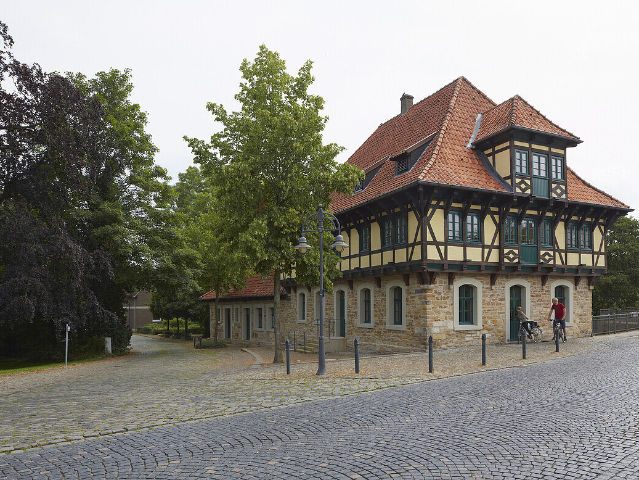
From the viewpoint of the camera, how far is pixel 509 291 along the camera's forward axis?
2126 centimetres

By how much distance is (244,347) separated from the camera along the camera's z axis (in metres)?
30.8

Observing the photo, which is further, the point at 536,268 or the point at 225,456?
the point at 536,268

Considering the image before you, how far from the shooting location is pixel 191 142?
1803cm

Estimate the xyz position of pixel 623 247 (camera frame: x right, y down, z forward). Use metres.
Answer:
(21.80, 0.51, 37.48)

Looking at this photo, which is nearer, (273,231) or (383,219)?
(273,231)

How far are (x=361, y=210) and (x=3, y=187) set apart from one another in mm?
14300

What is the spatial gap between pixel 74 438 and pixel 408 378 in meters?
7.61

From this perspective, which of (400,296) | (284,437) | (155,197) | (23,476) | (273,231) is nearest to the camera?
(23,476)

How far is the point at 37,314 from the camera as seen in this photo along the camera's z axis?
2308 centimetres

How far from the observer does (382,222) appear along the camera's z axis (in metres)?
22.0

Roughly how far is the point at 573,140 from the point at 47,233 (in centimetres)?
2105

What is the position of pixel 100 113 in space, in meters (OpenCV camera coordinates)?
(-9.17, -5.28, 22.03)

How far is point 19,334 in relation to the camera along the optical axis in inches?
1001

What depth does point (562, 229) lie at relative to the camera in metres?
22.8

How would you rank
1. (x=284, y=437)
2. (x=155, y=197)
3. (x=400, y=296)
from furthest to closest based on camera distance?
(x=155, y=197), (x=400, y=296), (x=284, y=437)

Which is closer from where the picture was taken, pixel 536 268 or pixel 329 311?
pixel 536 268

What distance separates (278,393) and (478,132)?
16.0 m

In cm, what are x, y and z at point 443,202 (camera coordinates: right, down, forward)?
(466, -142, 1960)

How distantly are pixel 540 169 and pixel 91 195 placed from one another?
63.4 feet

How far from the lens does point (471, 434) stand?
6.96m

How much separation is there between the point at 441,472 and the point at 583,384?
6.76 metres

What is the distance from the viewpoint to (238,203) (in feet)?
57.7
